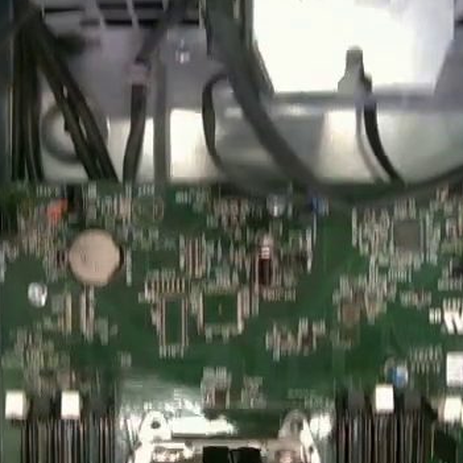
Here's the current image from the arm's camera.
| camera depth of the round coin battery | 201 millimeters |
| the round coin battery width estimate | 21 millimeters |
